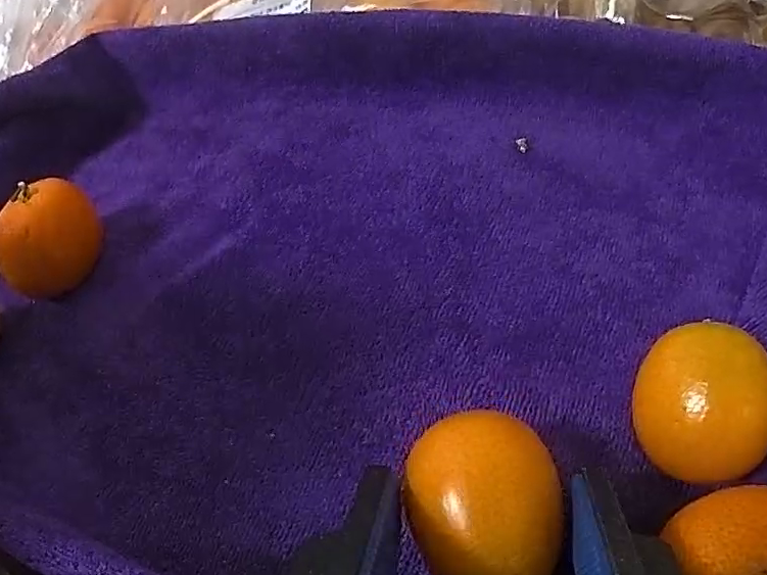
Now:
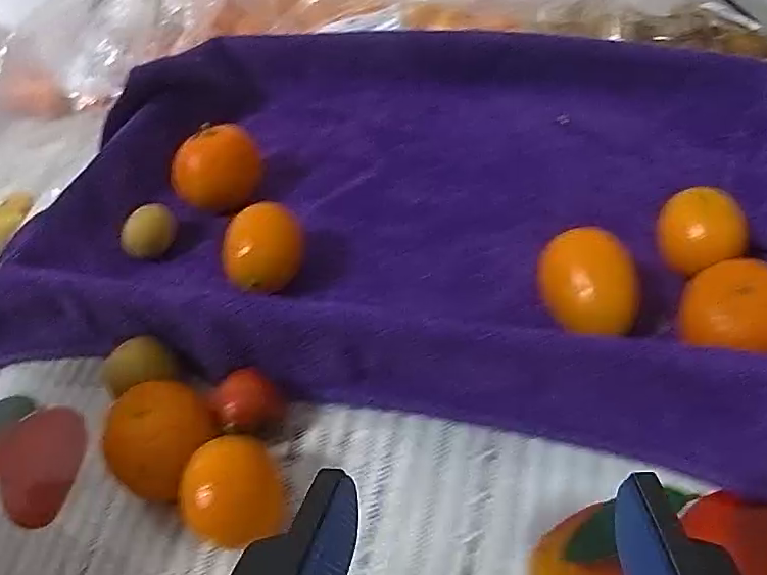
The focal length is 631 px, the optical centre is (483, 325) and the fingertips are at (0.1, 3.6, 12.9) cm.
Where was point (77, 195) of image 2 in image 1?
out of view
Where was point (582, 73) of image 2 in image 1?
[557, 69]
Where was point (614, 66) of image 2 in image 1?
[603, 60]
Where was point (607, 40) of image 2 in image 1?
[597, 20]
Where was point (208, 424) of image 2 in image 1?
out of view
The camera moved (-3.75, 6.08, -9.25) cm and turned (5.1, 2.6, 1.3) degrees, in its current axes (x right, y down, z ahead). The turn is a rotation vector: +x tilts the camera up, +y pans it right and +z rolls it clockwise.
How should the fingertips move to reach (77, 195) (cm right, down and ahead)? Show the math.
Match in image 1: out of view, so can't triangulate
Estimated depth ≈ 24.1 cm
Right of the camera ≈ -18.7 cm
Down from the camera ≈ -6.0 cm
Offset = (right, down, depth) − fingertips = (-18.7, -6.0, 24.1) − (0.1, 3.6, 12.9) = (-18.8, -9.6, 11.2) cm
Would the fingertips close on that exact spot? no
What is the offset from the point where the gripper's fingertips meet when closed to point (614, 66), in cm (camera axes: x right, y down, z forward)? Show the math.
Match in image 1: (603, 60)
Lens distortion: too large to triangulate
Estimated depth ≈ 30.3 cm
Right of the camera ≈ 6.8 cm
Down from the camera ≈ -13.4 cm
Offset = (right, down, depth) − fingertips = (6.8, -13.4, 30.3) − (0.1, 3.6, 12.9) = (6.7, -17.0, 17.4) cm
Would the fingertips close on that exact spot? no
